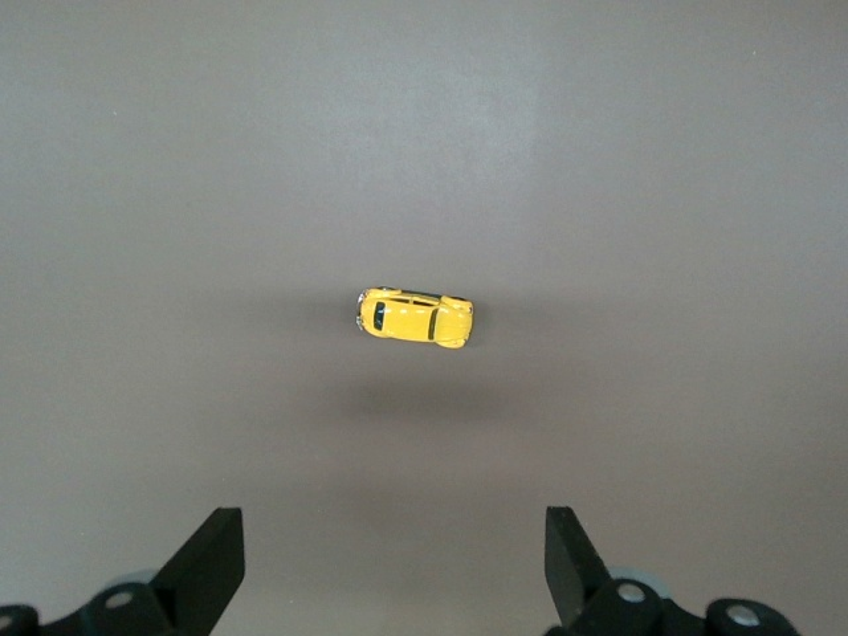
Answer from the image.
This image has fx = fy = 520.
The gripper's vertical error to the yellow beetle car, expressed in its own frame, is 5 cm up.
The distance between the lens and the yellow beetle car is 46 cm.
